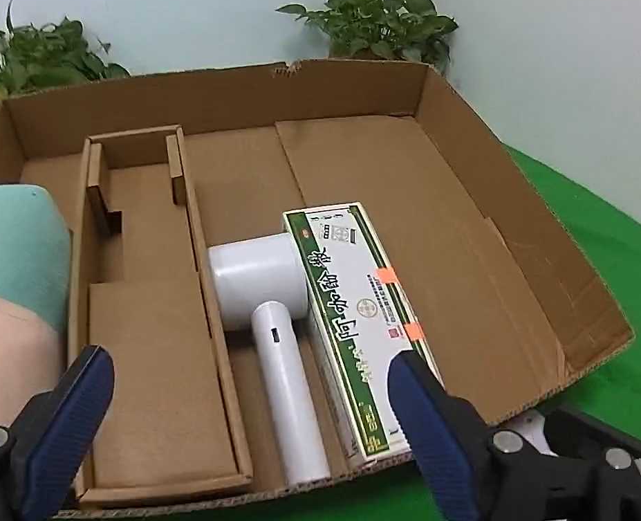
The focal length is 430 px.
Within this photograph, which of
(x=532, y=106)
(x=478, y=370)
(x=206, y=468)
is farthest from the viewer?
(x=532, y=106)

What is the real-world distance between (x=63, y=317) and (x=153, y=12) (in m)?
1.069

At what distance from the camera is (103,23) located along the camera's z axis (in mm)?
912

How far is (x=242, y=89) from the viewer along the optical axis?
1.268 ft

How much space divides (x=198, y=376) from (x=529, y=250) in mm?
287

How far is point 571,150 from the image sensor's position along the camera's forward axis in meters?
0.694

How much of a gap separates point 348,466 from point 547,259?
0.749ft

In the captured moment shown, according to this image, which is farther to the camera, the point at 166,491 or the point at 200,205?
the point at 200,205

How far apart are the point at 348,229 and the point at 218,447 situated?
0.174 m

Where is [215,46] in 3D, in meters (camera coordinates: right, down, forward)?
(-0.277, -0.597, 1.050)

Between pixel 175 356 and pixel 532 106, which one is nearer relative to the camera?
pixel 175 356

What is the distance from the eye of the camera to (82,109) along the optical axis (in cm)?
33.7

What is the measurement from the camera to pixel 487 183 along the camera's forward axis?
380 mm

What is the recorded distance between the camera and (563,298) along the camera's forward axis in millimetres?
307

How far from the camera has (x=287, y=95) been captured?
408mm

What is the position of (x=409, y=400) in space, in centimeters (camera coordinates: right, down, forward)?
(2.4, 3.7, 10.7)

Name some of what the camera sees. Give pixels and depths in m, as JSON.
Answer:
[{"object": "cardboard insert", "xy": [150, 311], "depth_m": 0.230}, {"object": "white hair dryer", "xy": [281, 332], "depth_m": 0.244}, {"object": "green-and-white carton", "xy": [357, 311], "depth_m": 0.262}, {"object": "open cardboard box", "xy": [558, 242], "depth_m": 0.307}]

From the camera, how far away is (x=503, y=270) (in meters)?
0.351
